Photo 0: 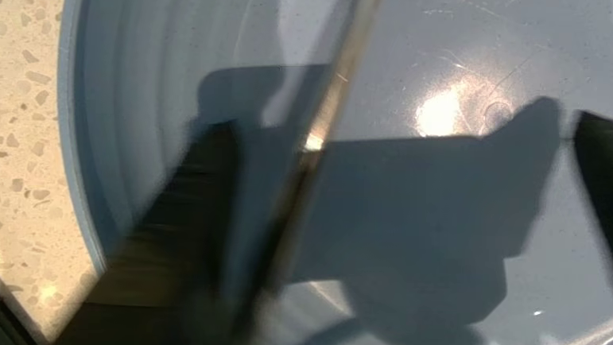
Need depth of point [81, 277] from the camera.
It's roughly 14.2 cm from the lens.
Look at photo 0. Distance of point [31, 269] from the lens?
About 14.1 cm from the camera.
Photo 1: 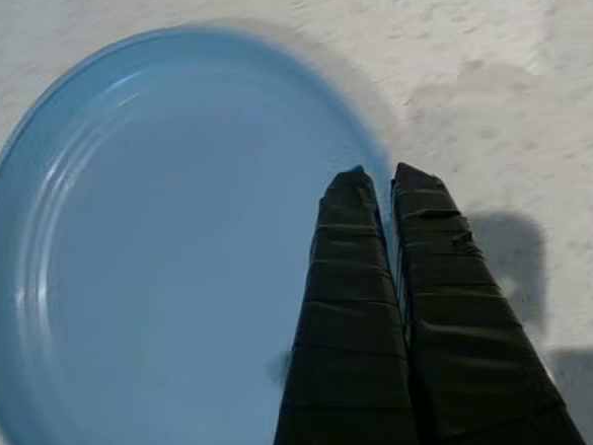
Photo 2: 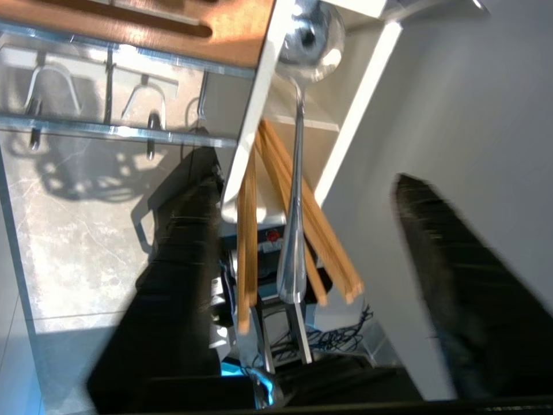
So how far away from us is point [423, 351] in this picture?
It's roughly 22.5 cm from the lens.
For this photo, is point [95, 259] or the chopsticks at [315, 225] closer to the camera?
The chopsticks at [315, 225] is closer.
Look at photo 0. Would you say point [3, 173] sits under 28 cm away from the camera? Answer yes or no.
Yes
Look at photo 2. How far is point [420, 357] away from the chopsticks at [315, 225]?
Straight line: 11.1 cm.
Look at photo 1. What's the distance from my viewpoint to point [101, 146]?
Looks like 26.6 cm.
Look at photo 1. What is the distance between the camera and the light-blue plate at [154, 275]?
The light-blue plate at [154, 275] sits about 25.7 cm away.
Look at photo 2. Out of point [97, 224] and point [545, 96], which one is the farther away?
Point [97, 224], by depth.
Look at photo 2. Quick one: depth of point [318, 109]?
Roughly 26.8 cm.
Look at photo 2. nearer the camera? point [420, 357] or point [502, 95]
The closer one is point [502, 95].
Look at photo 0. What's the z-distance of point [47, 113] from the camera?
Roughly 13.2 cm from the viewpoint.
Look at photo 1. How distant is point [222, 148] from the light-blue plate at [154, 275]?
5.6 cm or so.
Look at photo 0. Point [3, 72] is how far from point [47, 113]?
Looks like 1.3 cm.
